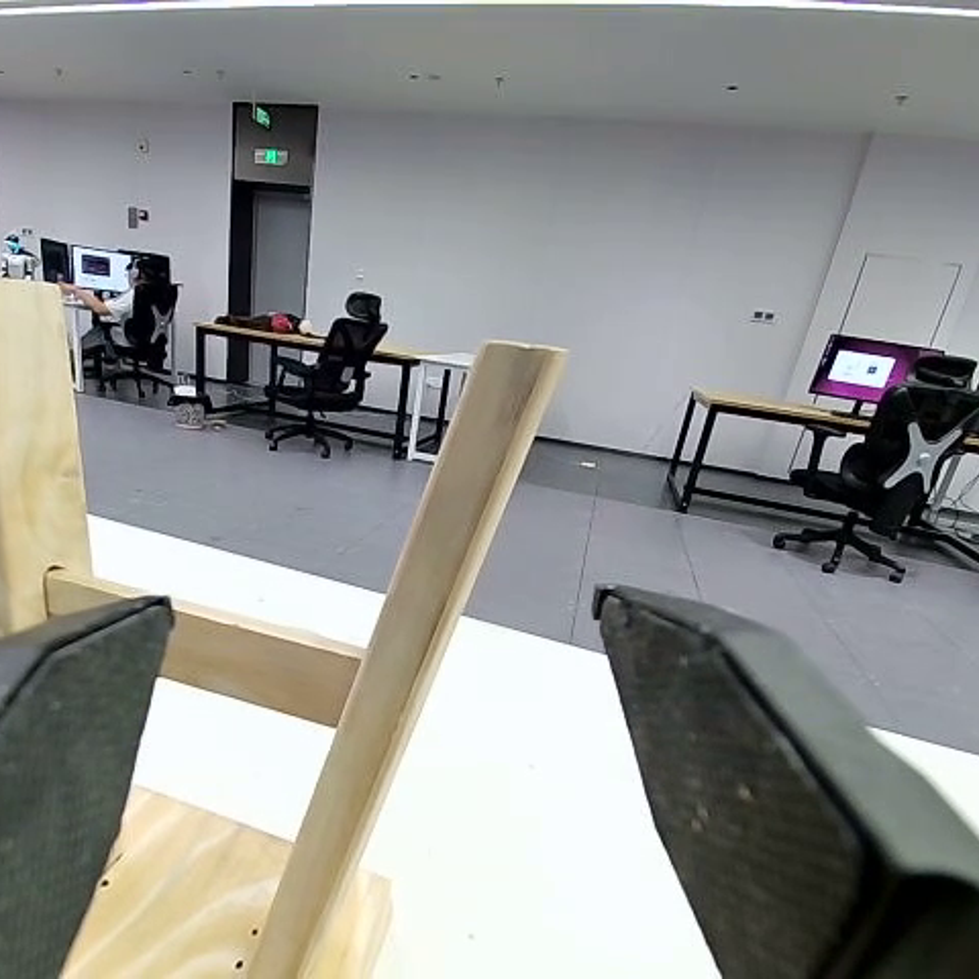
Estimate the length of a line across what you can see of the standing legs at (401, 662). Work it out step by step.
Actual size ≈ 1.9 cm
Opposite edges: (367, 648), (435, 676)
Apparent size = √((435 - 367)² + (676 - 648)²) = 74 px
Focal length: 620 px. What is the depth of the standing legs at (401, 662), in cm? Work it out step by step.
Depth = focal length · actual size / apparent size = 620 · 1.9 / 74 = 15.9 cm
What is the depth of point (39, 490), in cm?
19.2
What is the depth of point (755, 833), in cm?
6.2
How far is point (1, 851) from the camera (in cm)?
6.0
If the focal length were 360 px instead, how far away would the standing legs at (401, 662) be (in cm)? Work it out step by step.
Depth = focal length · actual size / apparent size = 360 · 1.9 / 74 = 9.2 cm
